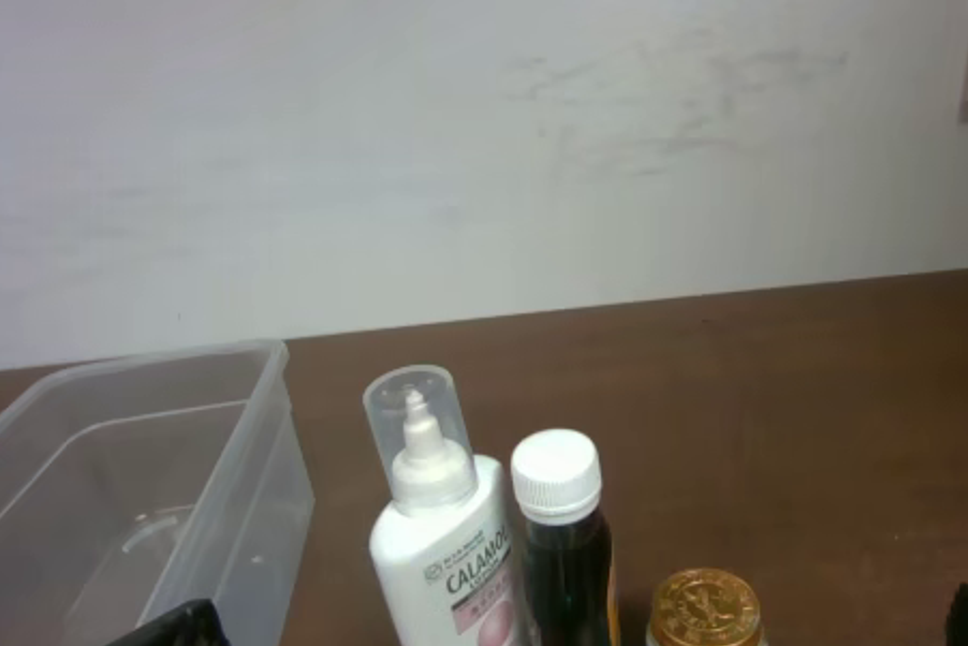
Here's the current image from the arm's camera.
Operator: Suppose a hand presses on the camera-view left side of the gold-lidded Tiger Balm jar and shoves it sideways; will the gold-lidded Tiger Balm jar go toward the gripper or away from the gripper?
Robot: away from the gripper
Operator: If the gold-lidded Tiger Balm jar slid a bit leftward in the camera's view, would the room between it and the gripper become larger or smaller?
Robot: smaller
